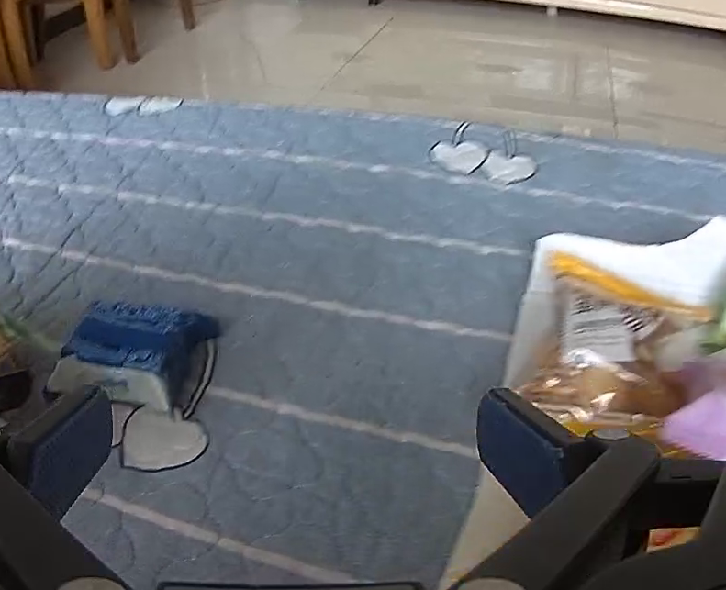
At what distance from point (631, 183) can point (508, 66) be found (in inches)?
67.72

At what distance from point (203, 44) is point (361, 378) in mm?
2143

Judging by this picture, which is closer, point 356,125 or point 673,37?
point 356,125

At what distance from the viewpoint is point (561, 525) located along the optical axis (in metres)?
0.071

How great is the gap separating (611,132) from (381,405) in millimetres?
1599

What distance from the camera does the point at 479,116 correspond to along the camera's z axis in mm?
1730

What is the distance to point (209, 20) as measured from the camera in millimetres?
2387

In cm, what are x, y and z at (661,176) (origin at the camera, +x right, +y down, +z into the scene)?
(20.6, -7.7, 43.1)

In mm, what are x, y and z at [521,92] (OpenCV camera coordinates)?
(462, -570, 1860)

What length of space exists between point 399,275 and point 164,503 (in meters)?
0.171

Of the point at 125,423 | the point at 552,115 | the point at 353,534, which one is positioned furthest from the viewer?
the point at 552,115

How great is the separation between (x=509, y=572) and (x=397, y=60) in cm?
212.4

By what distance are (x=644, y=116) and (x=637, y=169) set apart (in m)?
1.502

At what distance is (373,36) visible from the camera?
87.95 inches

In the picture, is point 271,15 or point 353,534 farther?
point 271,15

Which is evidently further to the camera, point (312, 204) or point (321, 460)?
point (312, 204)

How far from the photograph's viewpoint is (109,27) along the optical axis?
6.933 feet

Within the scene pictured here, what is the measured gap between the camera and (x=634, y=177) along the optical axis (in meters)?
0.431

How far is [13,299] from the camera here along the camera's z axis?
343 mm

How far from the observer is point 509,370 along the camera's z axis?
0.302m

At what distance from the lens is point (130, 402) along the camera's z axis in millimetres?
285

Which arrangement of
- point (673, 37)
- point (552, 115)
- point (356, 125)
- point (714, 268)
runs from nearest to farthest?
point (714, 268) < point (356, 125) < point (552, 115) < point (673, 37)

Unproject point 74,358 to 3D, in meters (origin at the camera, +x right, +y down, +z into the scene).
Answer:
(-0.124, 0.029, 0.278)
